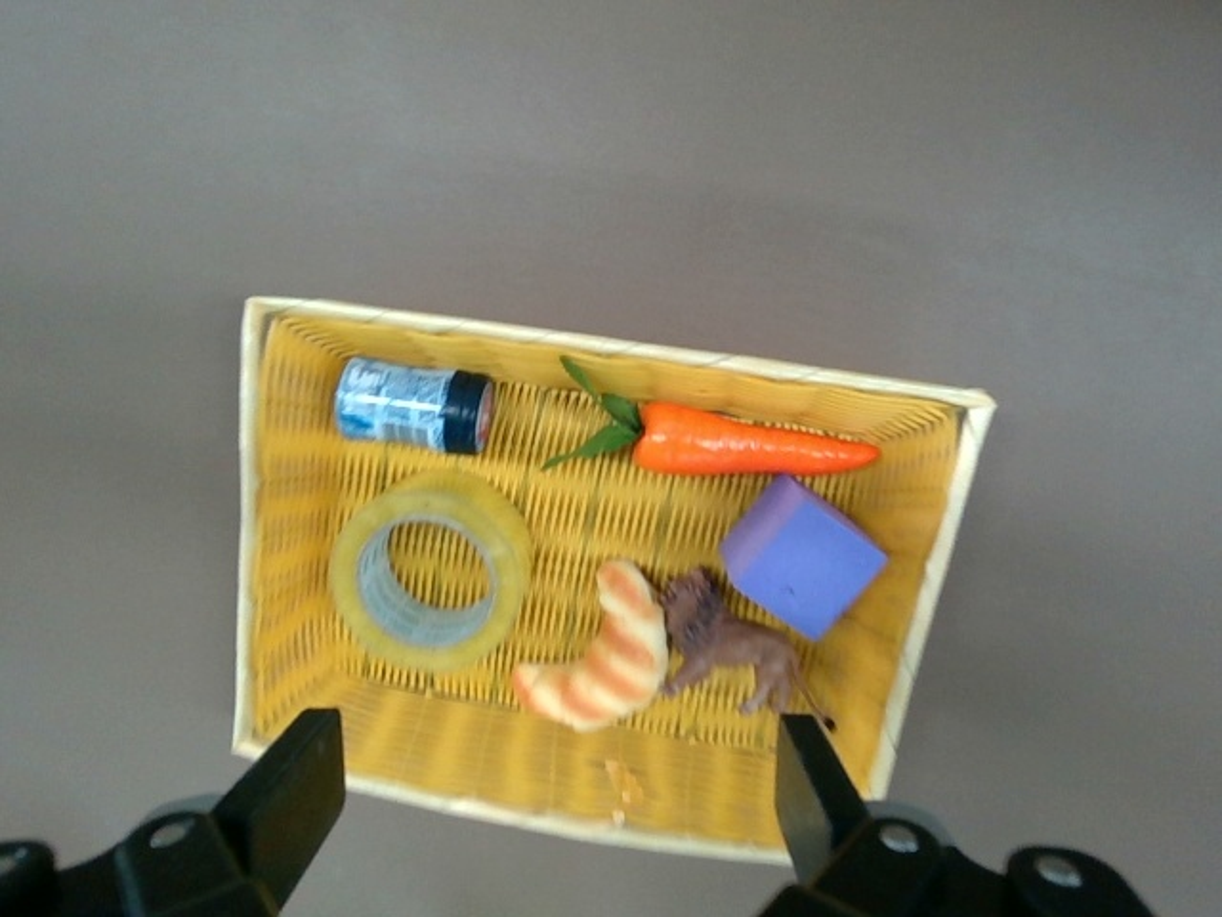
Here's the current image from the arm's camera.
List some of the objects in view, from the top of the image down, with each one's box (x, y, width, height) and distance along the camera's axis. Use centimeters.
1. yellow wicker basket: [235, 298, 760, 564], 47.1 cm
2. orange toy carrot: [544, 357, 336, 119], 41.4 cm
3. blue cylindrical bottle: [334, 357, 161, 98], 40.5 cm
4. clear tape roll: [330, 470, 201, 201], 44.0 cm
5. purple block: [720, 476, 166, 164], 39.6 cm
6. toy croissant: [512, 560, 156, 172], 44.3 cm
7. brown lion figurine: [661, 567, 173, 163], 44.0 cm

